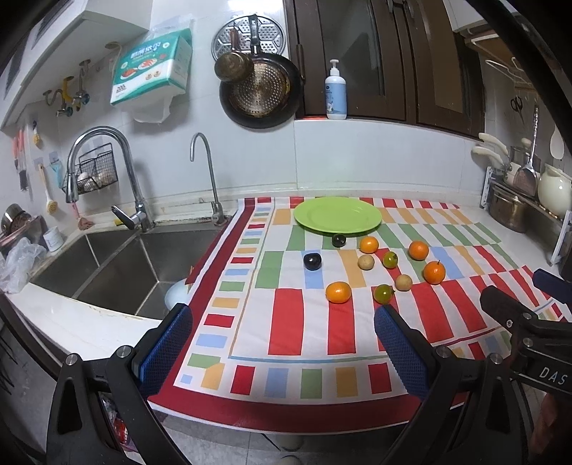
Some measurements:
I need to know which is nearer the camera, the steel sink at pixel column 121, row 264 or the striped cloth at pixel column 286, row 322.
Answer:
the striped cloth
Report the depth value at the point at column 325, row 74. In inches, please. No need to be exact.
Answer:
20 inches
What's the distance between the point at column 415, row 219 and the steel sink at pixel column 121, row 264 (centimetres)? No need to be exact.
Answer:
85 centimetres
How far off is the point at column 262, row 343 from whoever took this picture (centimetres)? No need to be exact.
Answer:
25 centimetres
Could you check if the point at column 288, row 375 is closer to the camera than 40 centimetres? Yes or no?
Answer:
yes
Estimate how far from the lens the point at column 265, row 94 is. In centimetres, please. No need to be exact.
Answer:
47 centimetres
